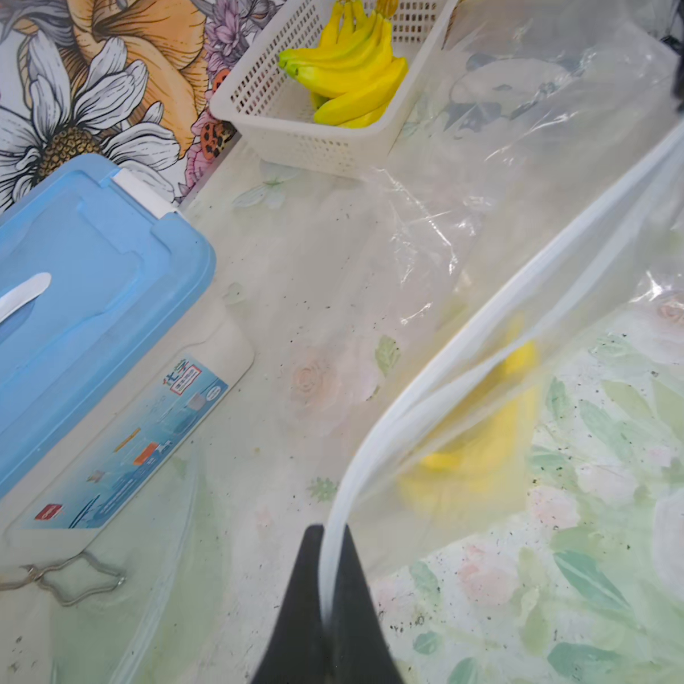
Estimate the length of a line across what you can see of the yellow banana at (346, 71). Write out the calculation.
Real span ≈ 13.5 cm
Opposite edges: (304, 85), (392, 57)
Apparent span = √((392 − 304)² + (85 − 57)²) = 92 px
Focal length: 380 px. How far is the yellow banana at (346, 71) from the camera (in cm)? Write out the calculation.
Depth = focal length × real span ÷ apparent span = 380 × 13.5 ÷ 92 = 55.8 cm
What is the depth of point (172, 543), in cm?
38.2
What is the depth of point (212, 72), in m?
0.618
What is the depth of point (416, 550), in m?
0.333
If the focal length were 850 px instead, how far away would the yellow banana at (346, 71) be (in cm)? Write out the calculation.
Depth = focal length × real span ÷ apparent span = 850 × 13.5 ÷ 92 = 124.7 cm
